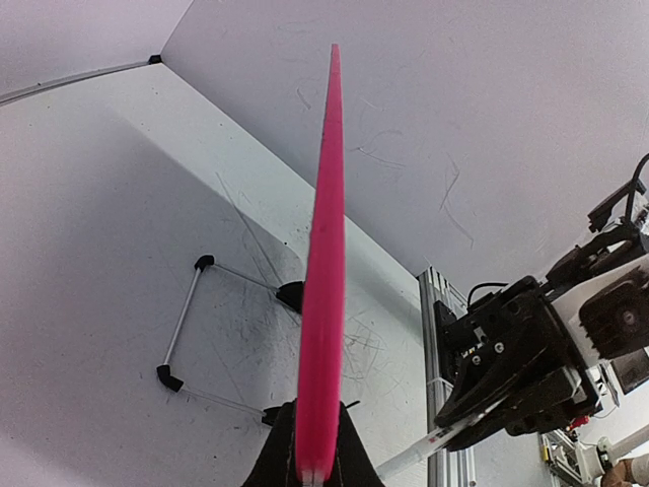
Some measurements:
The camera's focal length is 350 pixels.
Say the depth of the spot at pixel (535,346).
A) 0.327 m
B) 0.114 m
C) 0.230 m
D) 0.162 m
D
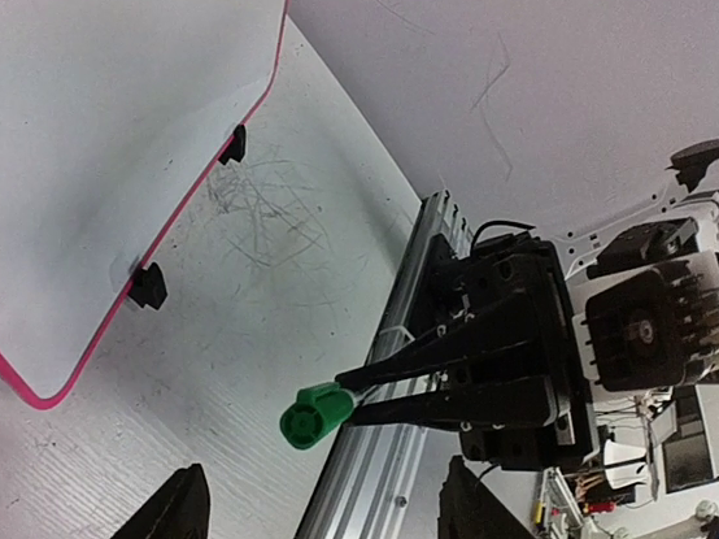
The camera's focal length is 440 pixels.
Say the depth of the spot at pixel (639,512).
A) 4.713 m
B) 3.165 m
B
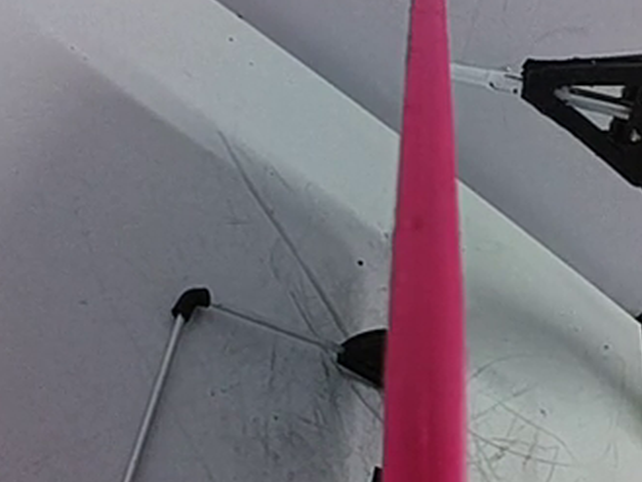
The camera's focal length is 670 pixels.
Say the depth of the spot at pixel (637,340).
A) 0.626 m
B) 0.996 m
A
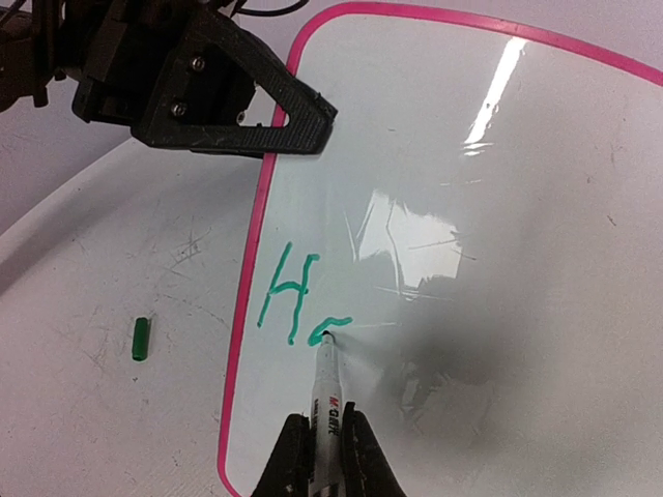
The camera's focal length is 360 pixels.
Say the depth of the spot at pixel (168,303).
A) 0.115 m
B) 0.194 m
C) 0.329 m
C
